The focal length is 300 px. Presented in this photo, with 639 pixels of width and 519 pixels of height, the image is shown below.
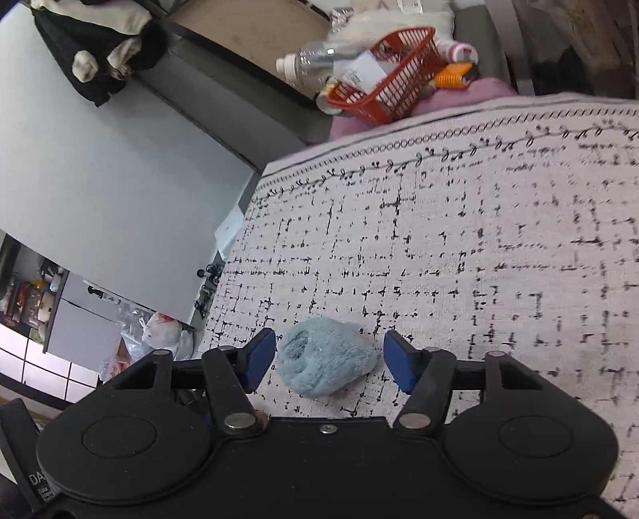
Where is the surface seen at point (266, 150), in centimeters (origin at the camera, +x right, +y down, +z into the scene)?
(-30.1, -55.5, 138.0)

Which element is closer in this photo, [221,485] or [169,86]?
[221,485]

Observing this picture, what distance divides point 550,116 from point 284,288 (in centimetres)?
39.3

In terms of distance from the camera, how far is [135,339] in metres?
1.284

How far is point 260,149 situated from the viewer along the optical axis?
1386 mm

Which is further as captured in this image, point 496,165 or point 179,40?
point 179,40

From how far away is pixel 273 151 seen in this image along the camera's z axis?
137.0 cm

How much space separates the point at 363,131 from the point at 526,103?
28.0 centimetres

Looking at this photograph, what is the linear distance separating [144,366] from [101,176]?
1.339m

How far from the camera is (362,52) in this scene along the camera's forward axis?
1.479ft

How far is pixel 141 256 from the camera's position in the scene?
3.741 ft

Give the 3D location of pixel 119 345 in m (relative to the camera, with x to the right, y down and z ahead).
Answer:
(-1.715, 0.673, 1.945)

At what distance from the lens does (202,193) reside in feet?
4.428

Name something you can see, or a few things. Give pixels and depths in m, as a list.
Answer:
- plush (326, 365): 0.242 m

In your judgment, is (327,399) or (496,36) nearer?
(327,399)

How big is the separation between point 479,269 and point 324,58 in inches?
19.86

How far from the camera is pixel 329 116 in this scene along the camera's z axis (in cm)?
59.9

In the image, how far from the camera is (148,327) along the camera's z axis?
119.7 centimetres
